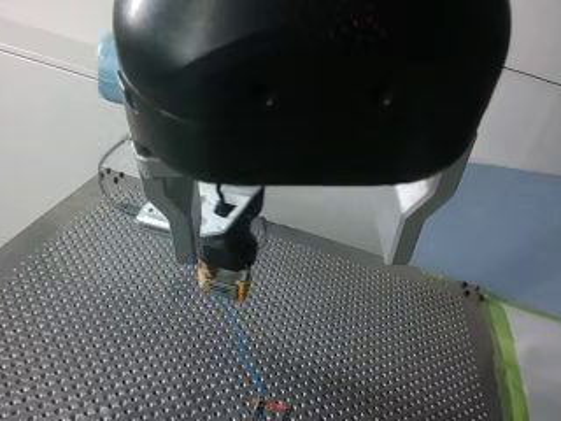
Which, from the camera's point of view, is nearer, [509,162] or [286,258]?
[286,258]

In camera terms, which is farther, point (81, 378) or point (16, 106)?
point (16, 106)

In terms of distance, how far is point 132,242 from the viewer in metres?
0.911

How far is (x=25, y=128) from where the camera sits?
1.636 metres

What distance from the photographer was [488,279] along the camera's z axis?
45.58 inches

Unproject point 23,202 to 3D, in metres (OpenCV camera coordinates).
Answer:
(-0.869, -0.027, 1.766)

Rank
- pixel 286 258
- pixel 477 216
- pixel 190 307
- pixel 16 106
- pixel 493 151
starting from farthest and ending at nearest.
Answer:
pixel 16 106, pixel 493 151, pixel 477 216, pixel 286 258, pixel 190 307

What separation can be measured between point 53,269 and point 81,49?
102.7 cm

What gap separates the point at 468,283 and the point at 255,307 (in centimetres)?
53.2

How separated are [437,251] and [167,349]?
0.720m

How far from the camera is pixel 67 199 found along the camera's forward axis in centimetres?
97.5

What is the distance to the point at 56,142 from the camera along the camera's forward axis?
1.641 meters

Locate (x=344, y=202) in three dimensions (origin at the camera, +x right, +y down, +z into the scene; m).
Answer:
(0.187, -0.023, 1.577)

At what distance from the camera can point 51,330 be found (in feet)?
2.254

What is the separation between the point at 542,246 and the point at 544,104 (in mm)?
408

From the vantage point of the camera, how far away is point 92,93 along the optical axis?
1.546 metres

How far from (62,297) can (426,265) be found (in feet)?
2.512

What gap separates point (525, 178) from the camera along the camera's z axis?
4.741ft

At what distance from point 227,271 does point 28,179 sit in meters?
1.316

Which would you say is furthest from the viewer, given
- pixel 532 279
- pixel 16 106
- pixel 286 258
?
pixel 16 106

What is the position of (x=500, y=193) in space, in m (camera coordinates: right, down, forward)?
(0.557, -0.041, 1.392)

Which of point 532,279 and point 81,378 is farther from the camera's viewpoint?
point 532,279

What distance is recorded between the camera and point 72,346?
673mm
